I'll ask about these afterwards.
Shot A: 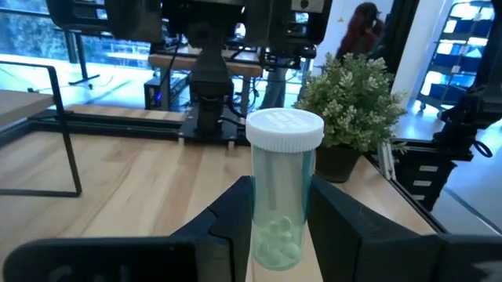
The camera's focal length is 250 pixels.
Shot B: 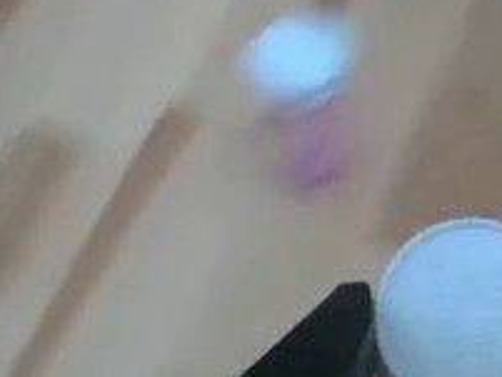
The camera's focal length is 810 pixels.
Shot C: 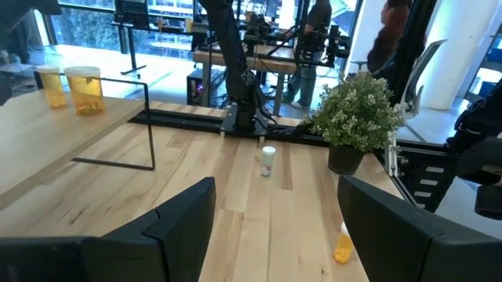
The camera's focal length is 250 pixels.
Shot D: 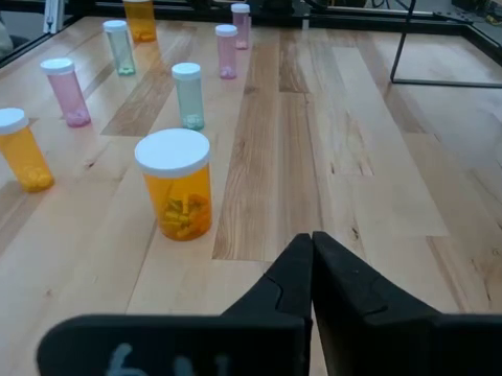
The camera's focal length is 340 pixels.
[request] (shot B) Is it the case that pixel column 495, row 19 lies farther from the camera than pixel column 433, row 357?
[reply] yep
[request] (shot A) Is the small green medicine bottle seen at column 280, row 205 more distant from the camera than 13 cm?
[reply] nope
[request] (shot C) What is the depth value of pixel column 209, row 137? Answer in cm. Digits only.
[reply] 68.2
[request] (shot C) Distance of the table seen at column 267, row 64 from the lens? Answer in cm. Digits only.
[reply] 197.5
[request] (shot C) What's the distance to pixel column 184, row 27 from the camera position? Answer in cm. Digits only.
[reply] 360.0
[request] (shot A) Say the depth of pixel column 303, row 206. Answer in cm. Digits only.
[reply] 9.8
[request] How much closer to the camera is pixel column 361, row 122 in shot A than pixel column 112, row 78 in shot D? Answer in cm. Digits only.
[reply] 8.0
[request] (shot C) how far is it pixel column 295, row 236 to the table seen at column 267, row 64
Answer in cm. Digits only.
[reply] 174.9
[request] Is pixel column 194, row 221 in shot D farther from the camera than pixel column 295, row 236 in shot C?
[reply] nope
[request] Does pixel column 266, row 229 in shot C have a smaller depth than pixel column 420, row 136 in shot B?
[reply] nope
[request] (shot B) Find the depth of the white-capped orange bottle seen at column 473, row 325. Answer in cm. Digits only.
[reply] 9.8
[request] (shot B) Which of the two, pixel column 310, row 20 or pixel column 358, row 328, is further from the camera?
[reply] pixel column 310, row 20
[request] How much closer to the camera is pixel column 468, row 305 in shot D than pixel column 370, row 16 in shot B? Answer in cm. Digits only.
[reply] 11.0
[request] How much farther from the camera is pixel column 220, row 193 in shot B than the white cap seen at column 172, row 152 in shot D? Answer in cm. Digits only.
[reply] 7.3
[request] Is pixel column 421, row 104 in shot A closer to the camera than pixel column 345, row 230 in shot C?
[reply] nope
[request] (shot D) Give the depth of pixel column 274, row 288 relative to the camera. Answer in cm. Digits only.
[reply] 6.8
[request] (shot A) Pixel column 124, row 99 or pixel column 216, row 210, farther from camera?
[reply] pixel column 124, row 99
